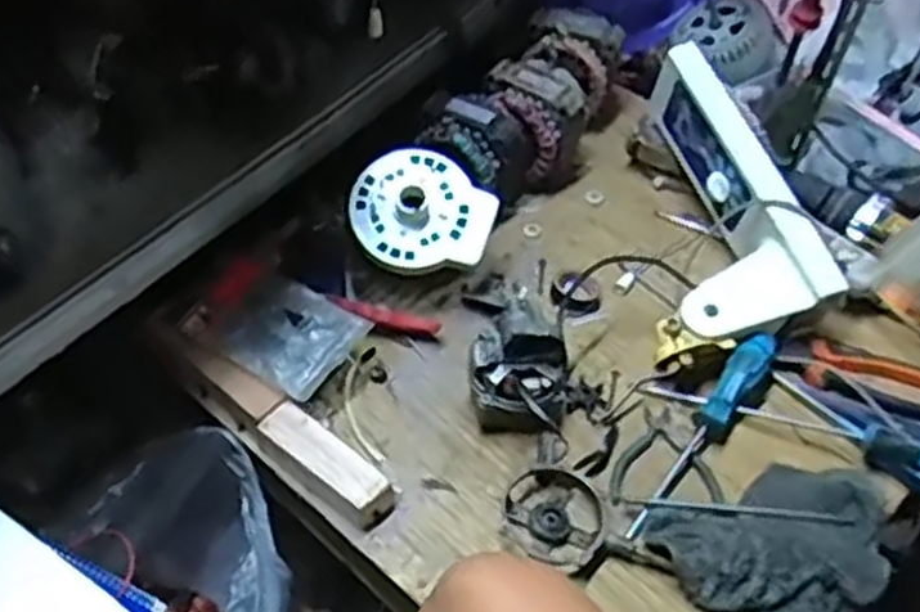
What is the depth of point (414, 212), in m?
0.886
